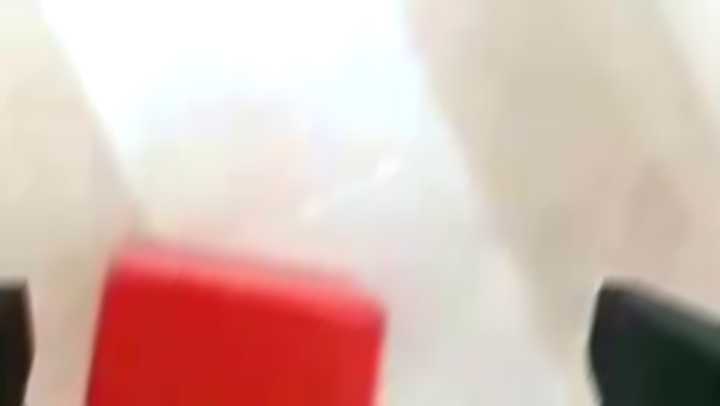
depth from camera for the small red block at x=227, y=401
8.9 cm
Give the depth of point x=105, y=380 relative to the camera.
8.6 cm
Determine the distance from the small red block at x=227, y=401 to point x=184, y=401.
0.4 cm
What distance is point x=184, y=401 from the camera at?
8.8 cm
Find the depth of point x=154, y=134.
11.9 cm
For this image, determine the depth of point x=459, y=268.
12.8 cm
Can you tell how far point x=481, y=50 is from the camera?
12.7 cm
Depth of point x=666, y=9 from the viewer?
13.2 cm
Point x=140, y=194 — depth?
11.9 cm
